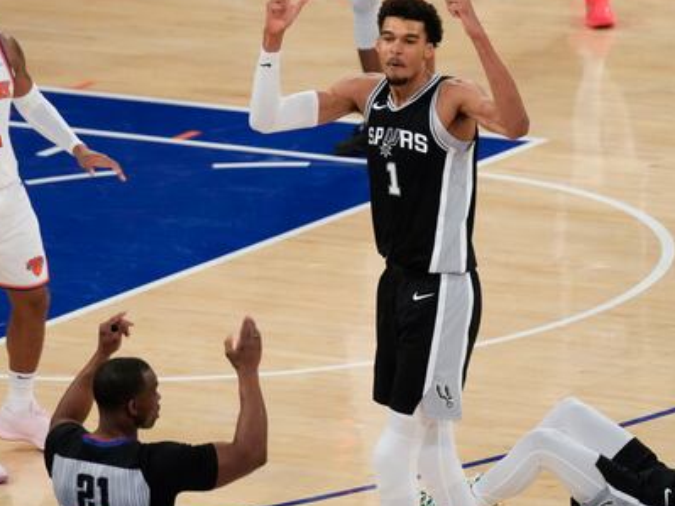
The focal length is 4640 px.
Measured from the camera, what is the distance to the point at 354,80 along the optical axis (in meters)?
17.3

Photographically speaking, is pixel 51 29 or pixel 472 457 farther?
pixel 51 29

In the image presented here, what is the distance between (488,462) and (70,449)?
5825mm

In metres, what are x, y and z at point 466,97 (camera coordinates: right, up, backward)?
(0.46, 0.55, -16.49)

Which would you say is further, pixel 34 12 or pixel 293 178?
pixel 34 12

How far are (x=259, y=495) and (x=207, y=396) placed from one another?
221 cm

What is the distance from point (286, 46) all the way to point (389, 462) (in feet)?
56.8

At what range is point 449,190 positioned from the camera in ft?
54.8

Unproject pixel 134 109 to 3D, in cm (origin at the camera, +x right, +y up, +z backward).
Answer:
(-136, 97, -3115)

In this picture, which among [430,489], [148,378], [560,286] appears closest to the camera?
[148,378]

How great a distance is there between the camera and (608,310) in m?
23.9

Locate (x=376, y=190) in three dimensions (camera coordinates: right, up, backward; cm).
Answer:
(14, 23, -1691)

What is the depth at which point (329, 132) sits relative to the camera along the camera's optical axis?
30405 millimetres

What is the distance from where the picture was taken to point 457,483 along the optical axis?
16.9 m

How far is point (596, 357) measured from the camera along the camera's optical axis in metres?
22.6

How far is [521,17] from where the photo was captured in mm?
35552

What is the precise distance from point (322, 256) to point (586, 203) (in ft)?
7.24

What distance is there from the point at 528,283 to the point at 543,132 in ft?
17.5

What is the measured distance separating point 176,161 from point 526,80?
13.1 feet

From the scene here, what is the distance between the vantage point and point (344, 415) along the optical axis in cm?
2131

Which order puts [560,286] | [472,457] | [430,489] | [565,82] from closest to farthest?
[430,489] → [472,457] → [560,286] → [565,82]

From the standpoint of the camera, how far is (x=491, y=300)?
24.3 metres

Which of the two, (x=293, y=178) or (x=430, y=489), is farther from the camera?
(x=293, y=178)
